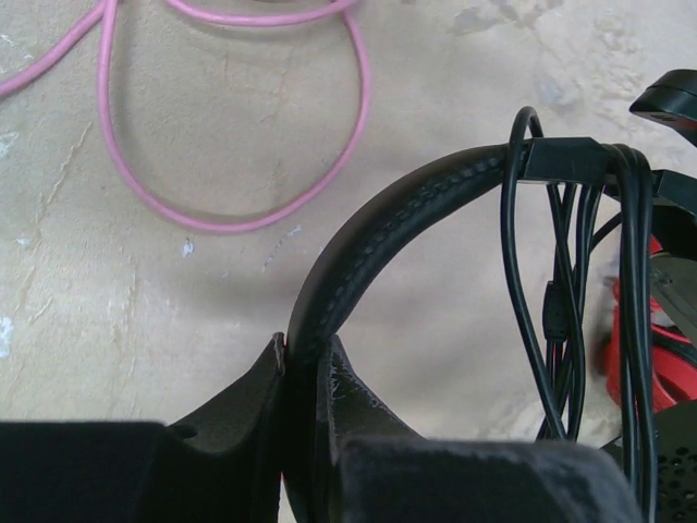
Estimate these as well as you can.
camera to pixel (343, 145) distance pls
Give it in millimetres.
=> 241 mm
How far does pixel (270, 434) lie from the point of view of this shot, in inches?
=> 3 in
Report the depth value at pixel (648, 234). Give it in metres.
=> 0.12 m
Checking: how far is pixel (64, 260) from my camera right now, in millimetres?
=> 191 mm
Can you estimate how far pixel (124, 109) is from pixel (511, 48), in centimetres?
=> 22 cm
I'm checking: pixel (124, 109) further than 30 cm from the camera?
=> nope
